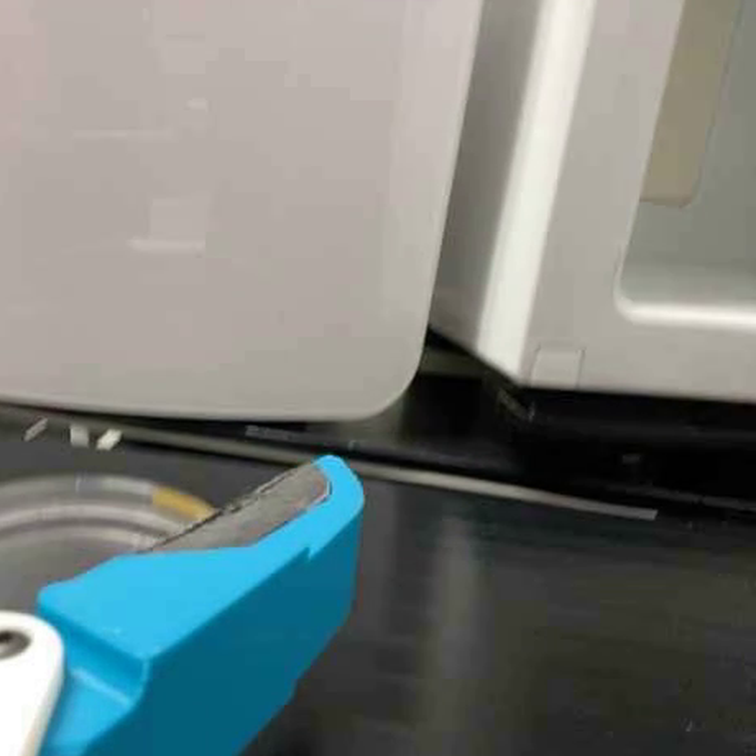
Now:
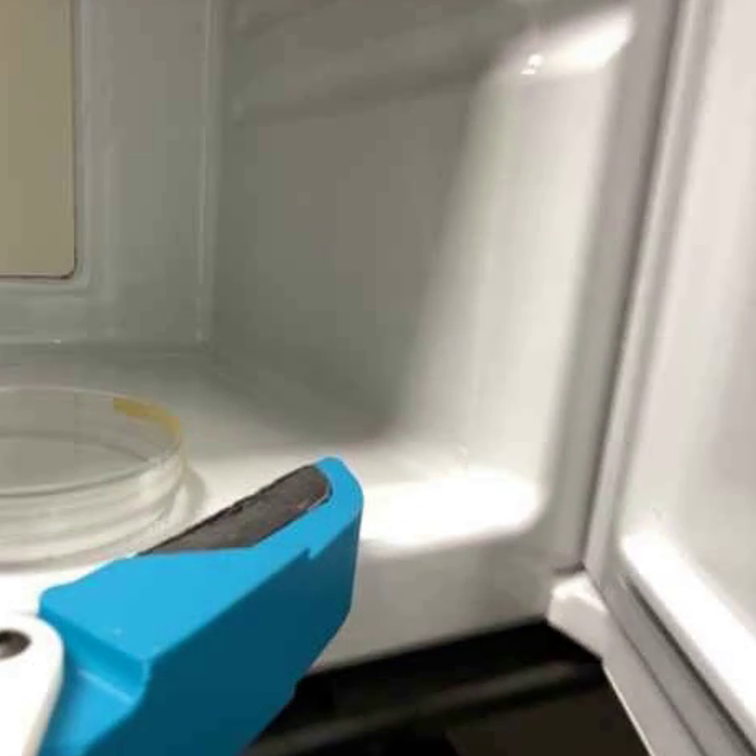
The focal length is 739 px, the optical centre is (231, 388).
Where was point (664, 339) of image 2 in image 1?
out of view
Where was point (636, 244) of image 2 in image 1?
out of view
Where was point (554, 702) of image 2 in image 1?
out of view
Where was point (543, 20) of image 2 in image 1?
out of view
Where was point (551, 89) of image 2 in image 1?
out of view
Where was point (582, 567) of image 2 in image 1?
out of view
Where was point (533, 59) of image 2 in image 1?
out of view
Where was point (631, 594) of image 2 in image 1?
out of view
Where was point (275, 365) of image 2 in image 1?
out of view
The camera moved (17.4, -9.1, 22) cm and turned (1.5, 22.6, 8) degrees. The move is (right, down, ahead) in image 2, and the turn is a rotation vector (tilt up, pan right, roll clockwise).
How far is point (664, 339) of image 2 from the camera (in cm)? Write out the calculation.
In image 1: out of view, so can't triangulate
Depth ≈ 19.0 cm
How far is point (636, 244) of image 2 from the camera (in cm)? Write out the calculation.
In image 1: out of view, so can't triangulate
Depth ≈ 19.8 cm
